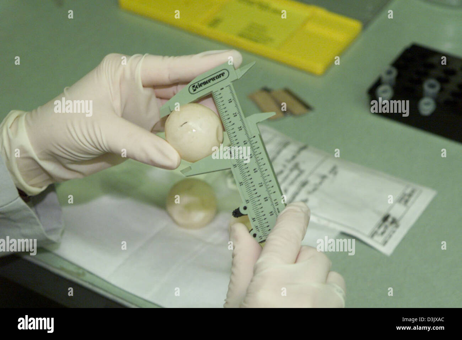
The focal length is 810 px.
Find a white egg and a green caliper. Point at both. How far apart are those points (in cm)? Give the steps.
White egg: at (193, 131), depth ≈ 58.9 cm
Green caliper: at (239, 138), depth ≈ 59.4 cm
Gap in the image plane ≈ 3.4 cm
Depth gap = 59.4 - 58.9 = 0.5 cm
Straight-line distance = √(gap in the image plane² + depth gap²) = √(3.4² + 0.5²) = 3.4 cm
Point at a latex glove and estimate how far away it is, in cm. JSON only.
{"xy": [282, 267], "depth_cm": 56.1}
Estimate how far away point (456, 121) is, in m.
0.76
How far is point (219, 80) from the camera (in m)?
0.60
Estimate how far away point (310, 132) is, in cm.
78.9
